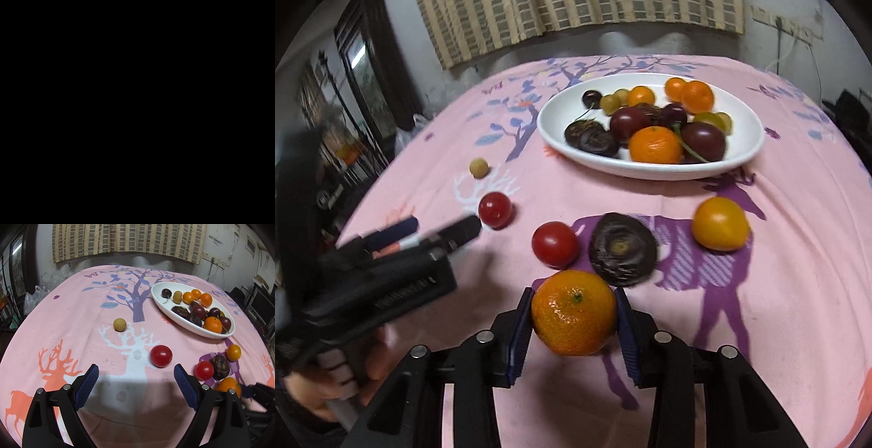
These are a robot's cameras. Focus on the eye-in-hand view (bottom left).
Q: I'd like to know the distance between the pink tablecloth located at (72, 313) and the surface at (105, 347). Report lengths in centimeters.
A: Roughly 13.0 centimeters.
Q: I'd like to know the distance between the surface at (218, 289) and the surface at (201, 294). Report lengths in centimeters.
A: Roughly 39.8 centimeters.
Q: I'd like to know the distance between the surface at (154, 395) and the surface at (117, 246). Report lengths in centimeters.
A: Roughly 89.3 centimeters.
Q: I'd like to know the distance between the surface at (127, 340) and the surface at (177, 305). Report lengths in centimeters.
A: Roughly 17.6 centimeters.
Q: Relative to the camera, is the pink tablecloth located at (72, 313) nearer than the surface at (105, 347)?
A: no
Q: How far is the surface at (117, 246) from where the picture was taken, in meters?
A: 0.571 meters, roughly.
